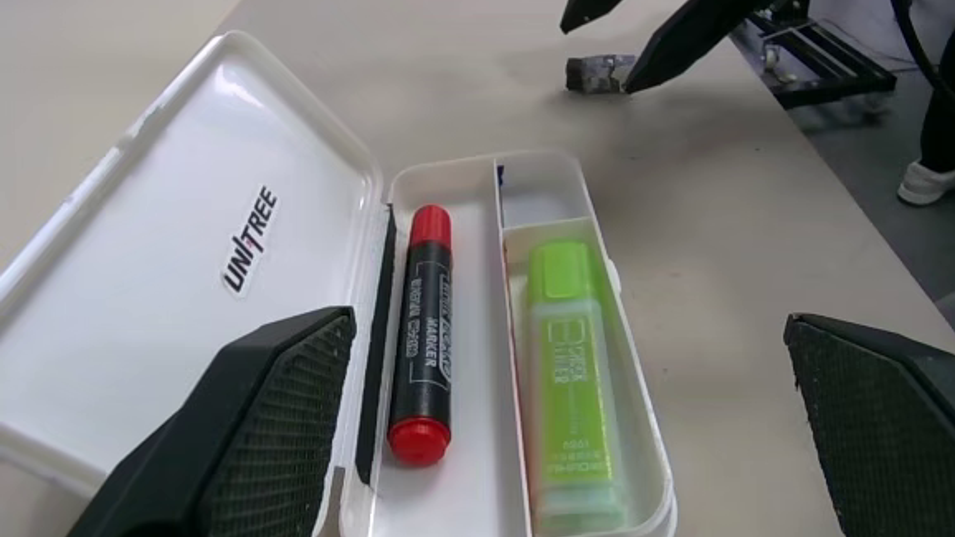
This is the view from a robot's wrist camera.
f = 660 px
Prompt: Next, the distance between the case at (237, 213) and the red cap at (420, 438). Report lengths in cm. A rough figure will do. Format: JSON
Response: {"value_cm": 9}

